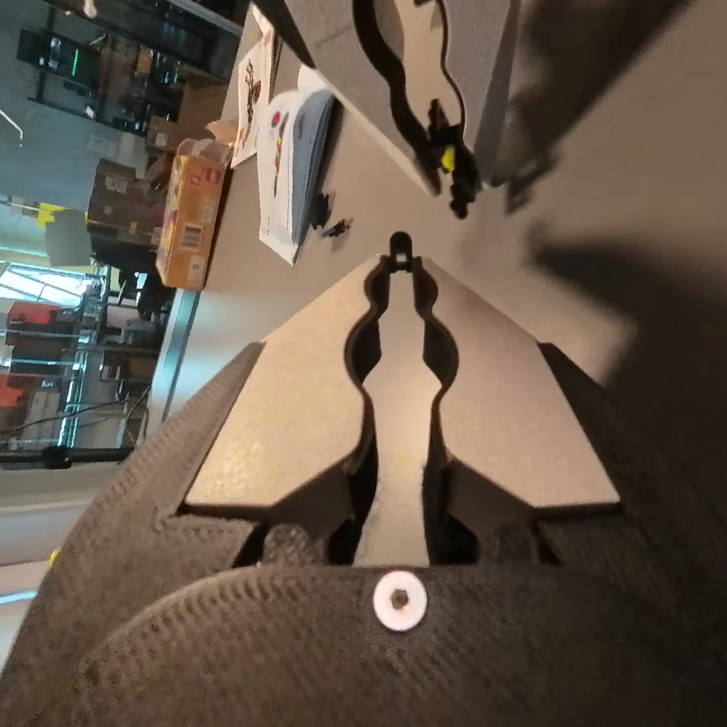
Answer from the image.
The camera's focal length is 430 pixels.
Query: Pixel (x=136, y=410) further away than pixel (x=522, y=95)?
Result: Yes
Query: Which is more close to camera, pixel (x=526, y=144) or pixel (x=53, y=312)?
Result: Closer: pixel (x=526, y=144)
Query: Going by depth from the camera, is pixel (x=478, y=612) the nearer one relative to pixel (x=162, y=458)?
Result: Yes
Query: What depth does the camera see pixel (x=107, y=284) at?
Result: Around 4886 mm.
Query: Determine the distance from pixel (x=478, y=612) to pixel (x=53, y=312).
Result: They're about 5835 mm apart.
Query: dist pixel (x=162, y=458) to pixel (x=107, y=284)?
Result: roughly 5584 mm
